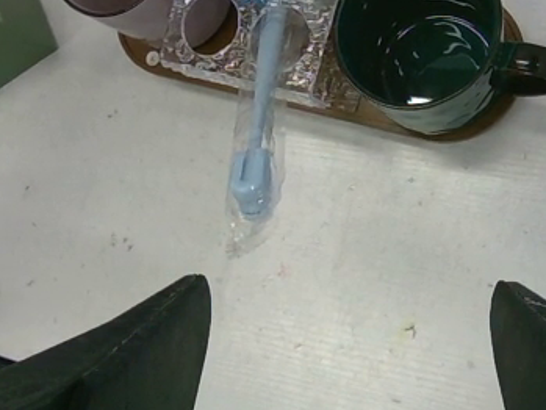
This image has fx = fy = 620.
How distant is the spot at pixel (x=488, y=107) from the spot at pixel (x=329, y=280)? Give it in cm. 16.3 cm
Is the spot at pixel (x=359, y=97) less than 20 cm out from the lens? (Y/N) N
Which one is closer to the lens, the spot at pixel (x=415, y=22) or the spot at pixel (x=329, y=280), in this image? the spot at pixel (x=415, y=22)
the depth at the spot at pixel (x=488, y=107)? Give it in cm. 36.0 cm
Range to the spot at pixel (x=180, y=135)? Give it in cm. 49.2 cm
